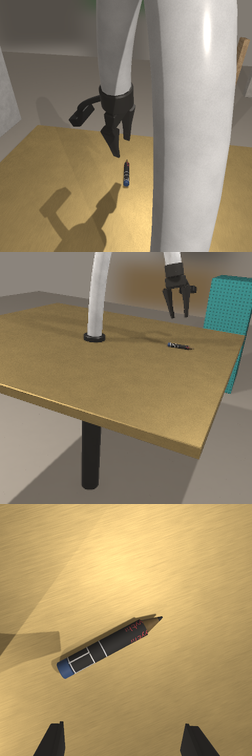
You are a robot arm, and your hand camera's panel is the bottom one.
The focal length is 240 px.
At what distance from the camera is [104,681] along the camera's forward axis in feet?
0.79

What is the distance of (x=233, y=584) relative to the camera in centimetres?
25.2

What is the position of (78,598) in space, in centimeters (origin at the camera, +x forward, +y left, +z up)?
(20.2, 4.1, 2.7)

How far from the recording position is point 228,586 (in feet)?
0.82

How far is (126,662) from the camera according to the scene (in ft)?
0.79

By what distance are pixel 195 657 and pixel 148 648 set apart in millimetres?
60

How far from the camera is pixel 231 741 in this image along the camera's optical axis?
13.64 inches

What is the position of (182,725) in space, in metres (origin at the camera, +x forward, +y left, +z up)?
(0.303, -0.069, -0.118)

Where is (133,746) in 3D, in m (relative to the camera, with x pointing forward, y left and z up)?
(0.287, -0.008, -0.138)

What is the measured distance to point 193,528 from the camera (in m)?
0.22

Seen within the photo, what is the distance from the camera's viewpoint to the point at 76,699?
23.7cm

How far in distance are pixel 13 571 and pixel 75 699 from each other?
134 millimetres

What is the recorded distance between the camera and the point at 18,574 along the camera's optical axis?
0.18 m

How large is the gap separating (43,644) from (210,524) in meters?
0.18

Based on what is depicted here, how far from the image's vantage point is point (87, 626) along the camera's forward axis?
0.21m

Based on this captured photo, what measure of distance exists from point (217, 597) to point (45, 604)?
16.9 cm
